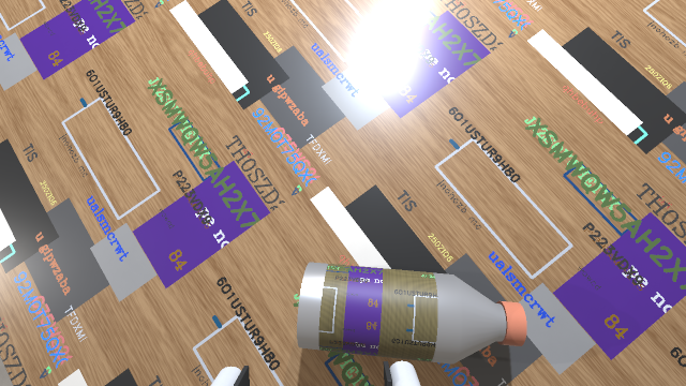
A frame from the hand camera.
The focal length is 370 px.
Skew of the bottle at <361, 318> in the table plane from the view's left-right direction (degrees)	5 deg
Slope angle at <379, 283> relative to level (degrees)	39 deg
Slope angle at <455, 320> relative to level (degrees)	1 deg
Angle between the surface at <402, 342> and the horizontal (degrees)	34 deg
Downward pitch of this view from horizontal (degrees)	75 deg
